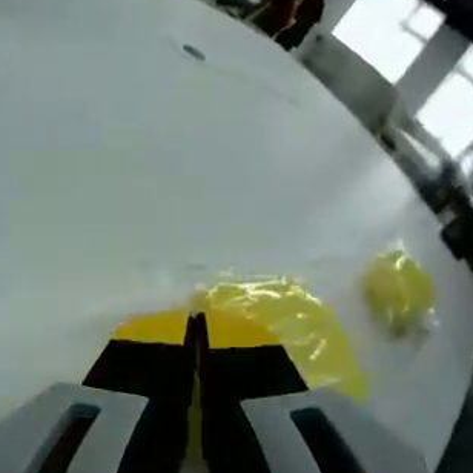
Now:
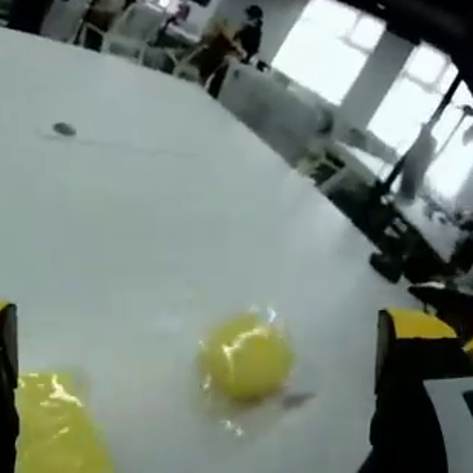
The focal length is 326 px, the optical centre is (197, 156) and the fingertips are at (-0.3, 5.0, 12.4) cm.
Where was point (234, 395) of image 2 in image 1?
[396, 319]
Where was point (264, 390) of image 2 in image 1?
[412, 320]
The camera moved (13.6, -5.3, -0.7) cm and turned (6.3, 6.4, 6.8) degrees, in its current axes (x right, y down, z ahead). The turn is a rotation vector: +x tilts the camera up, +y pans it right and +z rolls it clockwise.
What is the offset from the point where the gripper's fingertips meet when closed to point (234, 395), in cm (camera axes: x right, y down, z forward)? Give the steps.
Match in image 1: (396, 319)
Lens distortion: too large to triangulate
Estimated depth ≈ 22.8 cm
Right of the camera ≈ 3.2 cm
Down from the camera ≈ 20.9 cm
Offset = (right, down, depth) − fingertips = (3.2, 20.9, 22.8) − (-0.3, 5.0, 12.4) = (3.5, 15.9, 10.4) cm
Would closing now pinch that exact spot? no
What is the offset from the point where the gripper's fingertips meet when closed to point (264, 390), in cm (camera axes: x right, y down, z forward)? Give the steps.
Match in image 1: (412, 320)
Lens distortion: too large to triangulate
Estimated depth ≈ 22.3 cm
Right of the camera ≈ 5.8 cm
Down from the camera ≈ 20.1 cm
Offset = (right, down, depth) − fingertips = (5.8, 20.1, 22.3) − (-0.3, 5.0, 12.4) = (6.1, 15.1, 9.9) cm
Would closing now pinch that exact spot? no
